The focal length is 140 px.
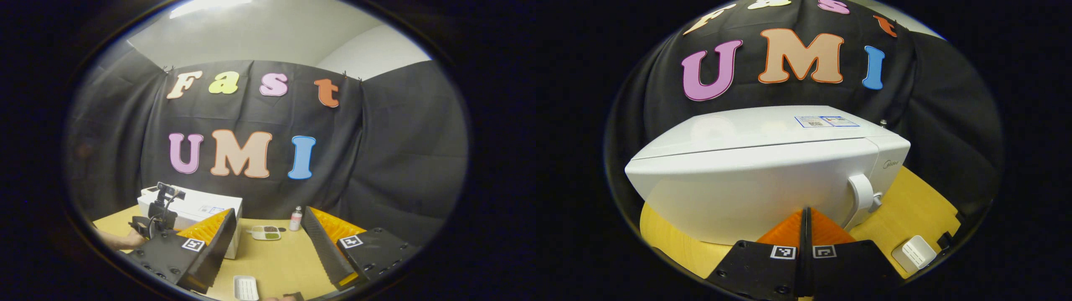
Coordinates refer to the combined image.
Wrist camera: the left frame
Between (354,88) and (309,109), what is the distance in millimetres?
499

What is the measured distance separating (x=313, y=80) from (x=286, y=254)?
50.20 inches

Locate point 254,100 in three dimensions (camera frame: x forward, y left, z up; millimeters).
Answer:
(842, 90, 406)

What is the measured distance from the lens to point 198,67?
0.824 meters

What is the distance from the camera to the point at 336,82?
84.0cm

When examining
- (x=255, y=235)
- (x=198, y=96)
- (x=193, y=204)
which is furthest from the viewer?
(x=198, y=96)

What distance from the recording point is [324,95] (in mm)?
837

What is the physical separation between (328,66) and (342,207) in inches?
84.29

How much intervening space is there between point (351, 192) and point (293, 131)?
2.180 ft

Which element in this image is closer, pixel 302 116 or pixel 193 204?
pixel 193 204

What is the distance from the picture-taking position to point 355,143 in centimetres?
84.6

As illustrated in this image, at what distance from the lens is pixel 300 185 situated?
86.3 cm

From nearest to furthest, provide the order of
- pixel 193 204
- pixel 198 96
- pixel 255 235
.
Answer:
pixel 193 204
pixel 255 235
pixel 198 96

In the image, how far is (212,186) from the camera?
2.674ft

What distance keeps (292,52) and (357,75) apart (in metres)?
1.250

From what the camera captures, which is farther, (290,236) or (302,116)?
(302,116)

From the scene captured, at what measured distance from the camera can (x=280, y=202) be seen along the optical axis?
2.806 feet

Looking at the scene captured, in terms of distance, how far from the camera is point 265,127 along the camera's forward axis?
0.842 m

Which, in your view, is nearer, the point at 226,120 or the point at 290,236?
the point at 290,236

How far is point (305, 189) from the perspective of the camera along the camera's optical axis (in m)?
0.860

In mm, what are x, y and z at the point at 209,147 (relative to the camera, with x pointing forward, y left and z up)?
(815, 383, 46)

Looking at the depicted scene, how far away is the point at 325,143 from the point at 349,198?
0.518 m

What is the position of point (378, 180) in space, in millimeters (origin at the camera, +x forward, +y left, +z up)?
(619, -694, -191)
